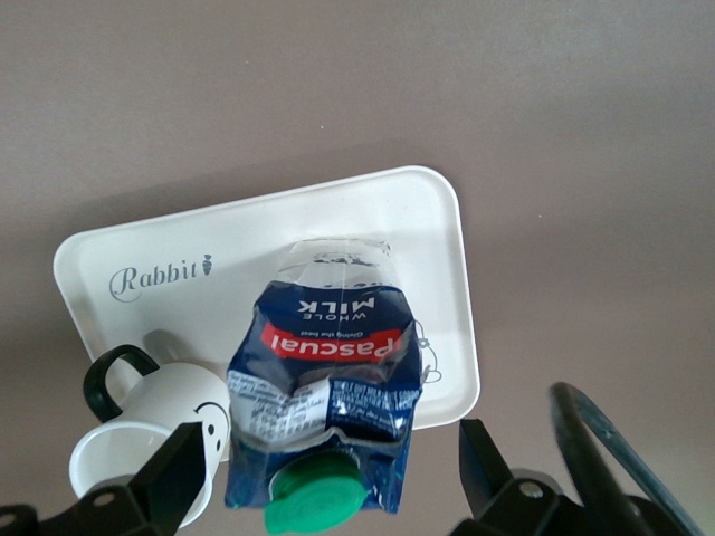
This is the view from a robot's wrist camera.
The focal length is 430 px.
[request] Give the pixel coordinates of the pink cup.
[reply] no pink cup visible
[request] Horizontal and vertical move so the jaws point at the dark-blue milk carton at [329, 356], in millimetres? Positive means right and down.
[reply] (-1, -28)
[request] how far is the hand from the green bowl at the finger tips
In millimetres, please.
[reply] not in the image
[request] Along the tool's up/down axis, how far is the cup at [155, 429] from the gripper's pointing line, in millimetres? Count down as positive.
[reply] +56
